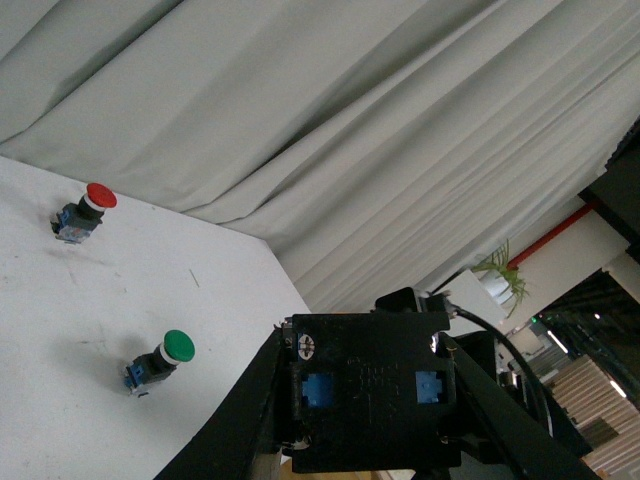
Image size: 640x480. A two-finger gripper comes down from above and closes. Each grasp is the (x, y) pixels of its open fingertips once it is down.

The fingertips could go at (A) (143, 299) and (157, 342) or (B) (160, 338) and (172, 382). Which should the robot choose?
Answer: B

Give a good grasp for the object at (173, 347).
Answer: [[143, 340], [180, 382]]

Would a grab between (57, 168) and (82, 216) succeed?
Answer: No

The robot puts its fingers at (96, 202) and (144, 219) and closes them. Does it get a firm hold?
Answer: No

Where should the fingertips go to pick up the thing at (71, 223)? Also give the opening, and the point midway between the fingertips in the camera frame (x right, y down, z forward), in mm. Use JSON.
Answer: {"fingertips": [[76, 186], [100, 233]], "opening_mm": 76, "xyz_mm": [-283, -44, 484]}

